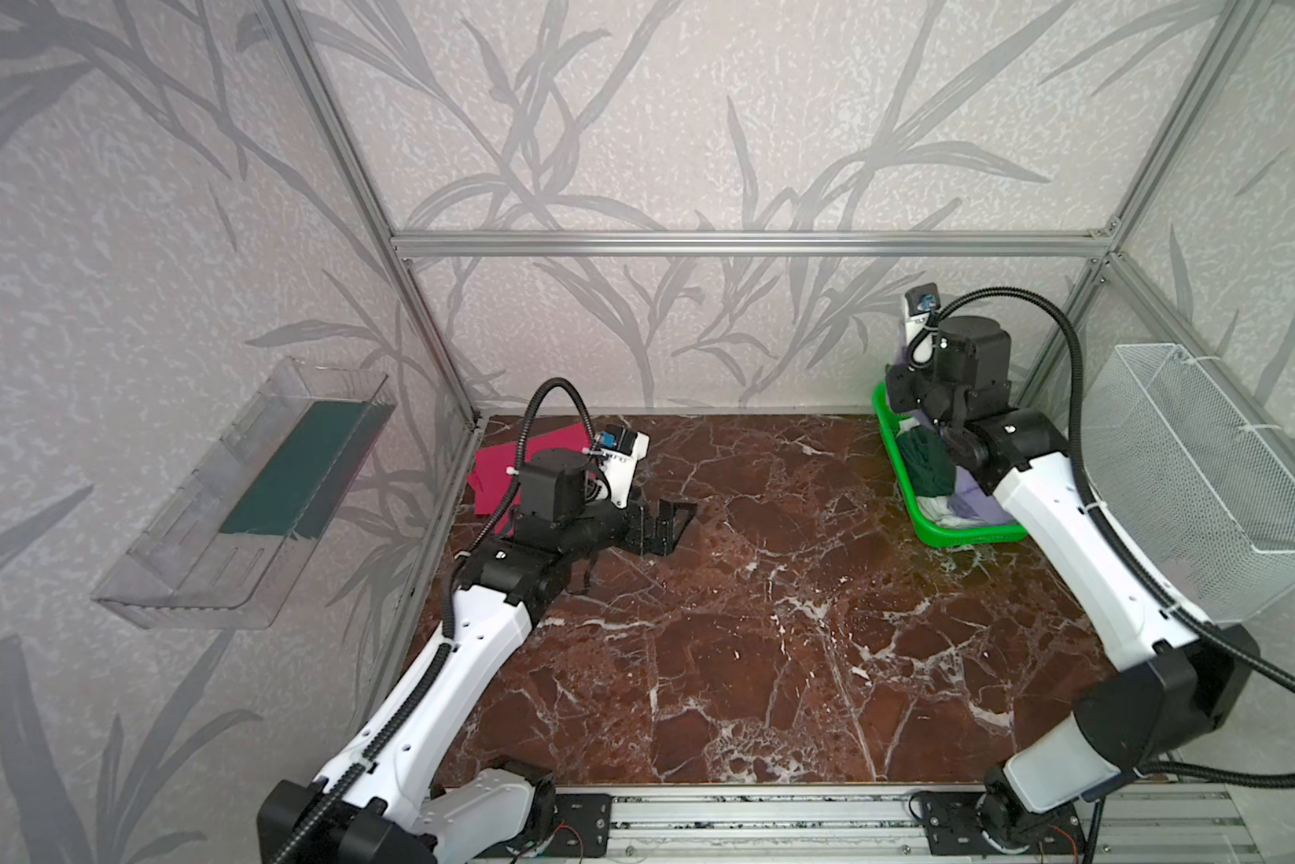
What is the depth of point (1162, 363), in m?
0.839
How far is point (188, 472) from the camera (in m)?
0.622
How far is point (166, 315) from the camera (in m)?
0.599
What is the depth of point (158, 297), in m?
0.591
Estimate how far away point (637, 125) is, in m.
0.853
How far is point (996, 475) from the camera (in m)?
0.540
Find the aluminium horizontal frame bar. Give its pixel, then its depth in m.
(1046, 242), 0.970 m
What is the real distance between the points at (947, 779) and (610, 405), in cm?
92.3
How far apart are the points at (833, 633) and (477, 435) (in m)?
0.837
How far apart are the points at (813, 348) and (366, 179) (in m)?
0.807
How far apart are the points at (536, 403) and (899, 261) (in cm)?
74.1
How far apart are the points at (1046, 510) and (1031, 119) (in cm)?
67.0
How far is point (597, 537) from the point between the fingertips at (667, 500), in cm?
14.7
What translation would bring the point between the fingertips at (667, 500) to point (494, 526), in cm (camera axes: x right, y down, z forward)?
-15.9, 1.3, -18.3
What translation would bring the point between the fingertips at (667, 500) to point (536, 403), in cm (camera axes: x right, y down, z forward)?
-11.3, -11.0, -19.2
